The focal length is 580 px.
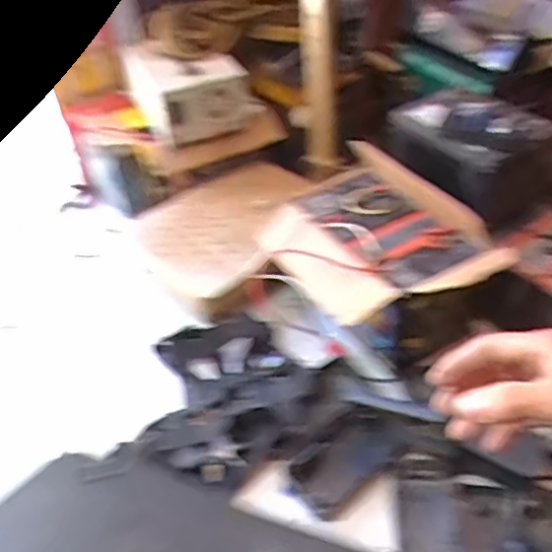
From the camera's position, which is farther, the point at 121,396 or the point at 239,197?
the point at 239,197

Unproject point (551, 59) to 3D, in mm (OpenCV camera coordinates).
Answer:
(482, -378, 1021)

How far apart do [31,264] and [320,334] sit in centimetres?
69.4

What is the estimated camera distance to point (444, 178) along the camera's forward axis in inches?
41.20

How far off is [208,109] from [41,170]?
0.452m

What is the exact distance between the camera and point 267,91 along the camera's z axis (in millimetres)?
1353

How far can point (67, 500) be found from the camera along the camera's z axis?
0.231 m

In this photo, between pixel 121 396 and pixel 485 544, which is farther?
pixel 121 396

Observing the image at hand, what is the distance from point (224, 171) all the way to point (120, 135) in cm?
23.5

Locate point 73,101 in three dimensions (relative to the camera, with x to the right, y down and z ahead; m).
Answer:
(-0.466, -0.403, 1.349)

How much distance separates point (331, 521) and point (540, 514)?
0.933 ft

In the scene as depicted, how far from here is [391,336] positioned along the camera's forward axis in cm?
96.2

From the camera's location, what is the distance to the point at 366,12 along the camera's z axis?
4.325 feet

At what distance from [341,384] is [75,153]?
0.860 meters

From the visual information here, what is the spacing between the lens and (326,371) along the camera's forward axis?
993 mm

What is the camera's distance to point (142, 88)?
1242 mm

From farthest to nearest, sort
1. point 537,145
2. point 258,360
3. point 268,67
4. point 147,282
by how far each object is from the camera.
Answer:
point 268,67, point 147,282, point 258,360, point 537,145

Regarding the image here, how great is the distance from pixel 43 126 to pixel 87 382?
2.070ft

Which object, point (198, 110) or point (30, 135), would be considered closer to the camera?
point (198, 110)

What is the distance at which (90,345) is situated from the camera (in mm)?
1121

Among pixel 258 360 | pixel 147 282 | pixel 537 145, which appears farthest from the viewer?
pixel 147 282

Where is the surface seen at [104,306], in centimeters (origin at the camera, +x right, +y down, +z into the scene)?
(-33.5, 5.9, 114.6)

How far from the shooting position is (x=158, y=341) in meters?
1.101
